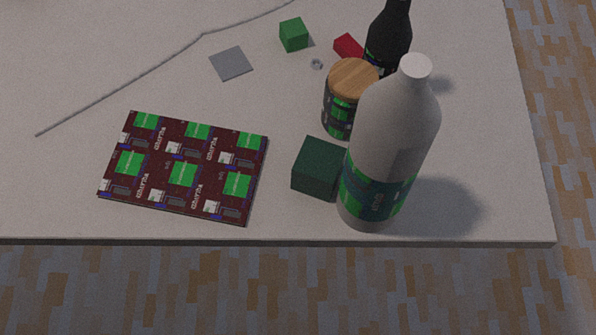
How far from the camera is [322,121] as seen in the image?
850 millimetres

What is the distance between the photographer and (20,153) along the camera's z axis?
824 mm

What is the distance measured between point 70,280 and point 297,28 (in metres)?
0.94

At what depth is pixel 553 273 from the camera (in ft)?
4.97

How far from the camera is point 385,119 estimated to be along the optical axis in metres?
0.57

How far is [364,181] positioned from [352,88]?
15.6 centimetres

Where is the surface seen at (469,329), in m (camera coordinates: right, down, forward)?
(0.425, 0.402, 1.439)

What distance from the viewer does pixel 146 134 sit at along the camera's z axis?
32.89 inches

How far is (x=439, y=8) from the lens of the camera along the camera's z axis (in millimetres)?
983

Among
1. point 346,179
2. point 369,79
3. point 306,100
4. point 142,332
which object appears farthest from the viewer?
point 142,332

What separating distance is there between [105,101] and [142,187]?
0.17m

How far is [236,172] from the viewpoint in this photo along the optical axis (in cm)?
81.2

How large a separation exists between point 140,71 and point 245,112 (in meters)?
0.18

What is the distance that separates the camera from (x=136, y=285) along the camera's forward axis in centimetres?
145.9

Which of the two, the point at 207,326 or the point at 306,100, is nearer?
the point at 306,100

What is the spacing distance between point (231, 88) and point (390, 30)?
0.27 m

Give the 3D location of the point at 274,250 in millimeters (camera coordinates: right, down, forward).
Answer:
(-62, 218, 1515)

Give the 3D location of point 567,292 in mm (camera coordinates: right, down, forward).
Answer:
(695, 323, 1492)

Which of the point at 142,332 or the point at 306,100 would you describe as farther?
the point at 142,332

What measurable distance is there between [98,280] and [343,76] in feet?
3.21

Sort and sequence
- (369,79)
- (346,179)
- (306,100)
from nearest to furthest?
(346,179) < (369,79) < (306,100)

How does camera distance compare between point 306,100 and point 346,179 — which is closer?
point 346,179

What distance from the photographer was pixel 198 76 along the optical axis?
2.949 feet
